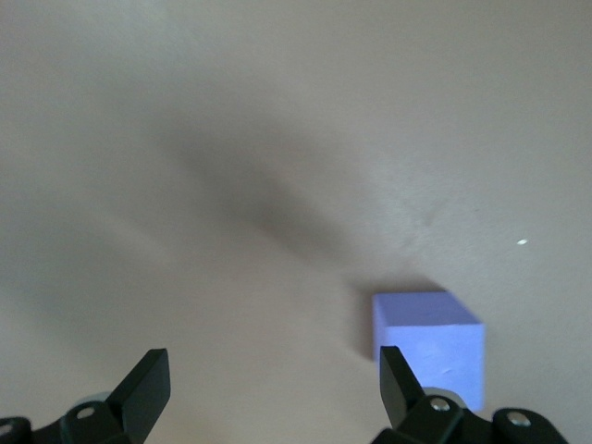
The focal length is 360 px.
Looking down the gripper's axis, the fingertips are behind the purple cube located at (438,335) by 5.9 cm.
The lateral move that lines the hand up with the purple cube located at (438,335) is 10.0 cm right.
